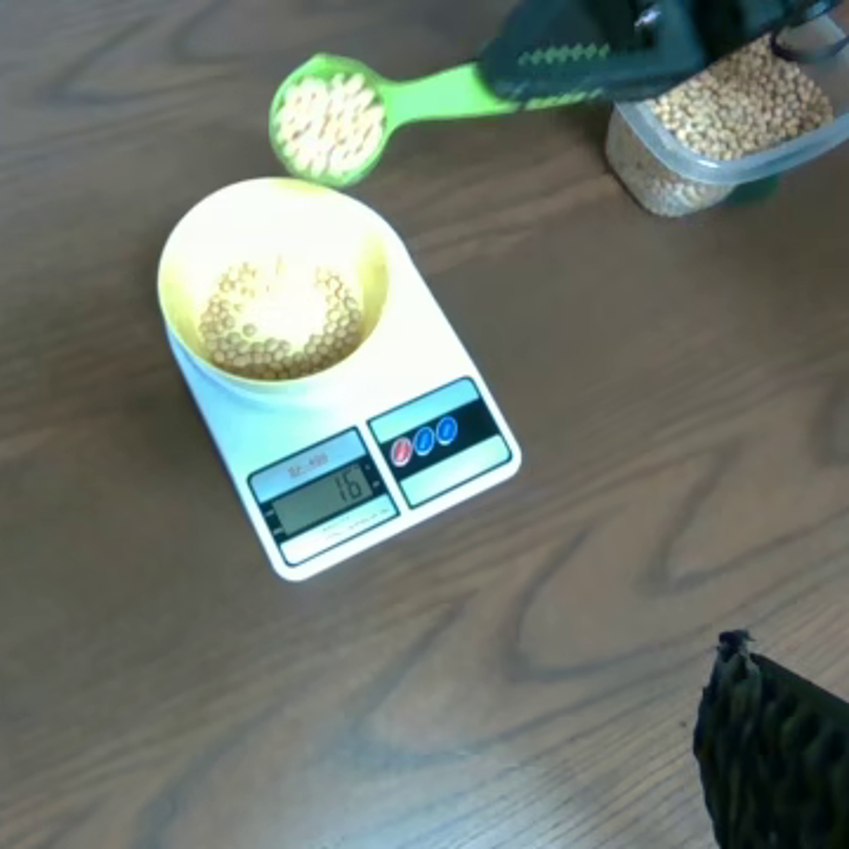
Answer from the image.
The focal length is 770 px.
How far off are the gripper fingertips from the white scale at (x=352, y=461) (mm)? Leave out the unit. 326
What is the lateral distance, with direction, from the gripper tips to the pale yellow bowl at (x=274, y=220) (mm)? left: 42
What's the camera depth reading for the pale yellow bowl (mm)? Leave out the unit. 423
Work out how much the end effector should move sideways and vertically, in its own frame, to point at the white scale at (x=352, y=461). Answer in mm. right: 2, then down: 131
